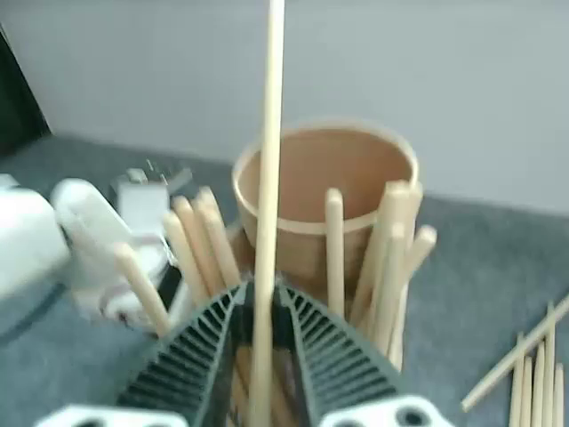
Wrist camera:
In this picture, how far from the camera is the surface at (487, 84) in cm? 35.0 centimeters.
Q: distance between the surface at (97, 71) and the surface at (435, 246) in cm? 48.3 centimeters.
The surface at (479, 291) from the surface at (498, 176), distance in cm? 13.2 centimeters.
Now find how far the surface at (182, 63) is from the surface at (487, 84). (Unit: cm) 33.0 centimeters.
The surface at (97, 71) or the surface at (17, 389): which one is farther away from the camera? The surface at (97, 71).
